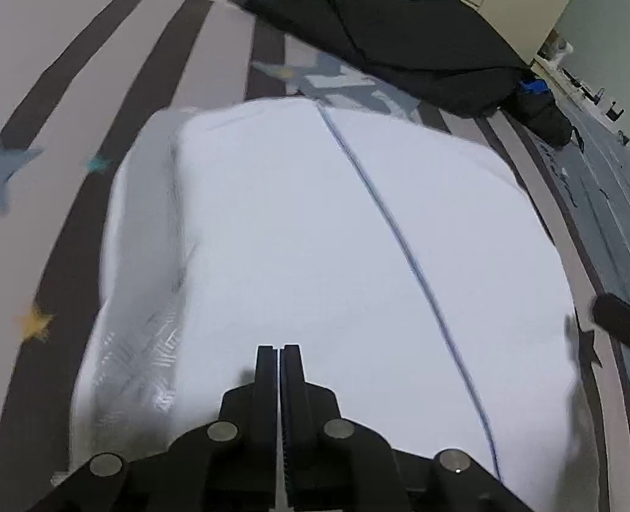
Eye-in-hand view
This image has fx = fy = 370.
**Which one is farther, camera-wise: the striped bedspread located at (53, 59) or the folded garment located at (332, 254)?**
The striped bedspread

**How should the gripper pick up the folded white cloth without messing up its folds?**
Slide one finger under the whole folded stack, close gently and lift it slowly while keeping it level.

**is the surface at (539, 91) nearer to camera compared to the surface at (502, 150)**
Nope

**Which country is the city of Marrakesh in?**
Morocco

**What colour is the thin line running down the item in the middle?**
The thin line is blue.

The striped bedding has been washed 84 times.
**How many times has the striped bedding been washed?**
It has been washed 84 times.

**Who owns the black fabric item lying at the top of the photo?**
The photo doesn't show that.

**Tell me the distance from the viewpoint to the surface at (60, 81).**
25.9 cm

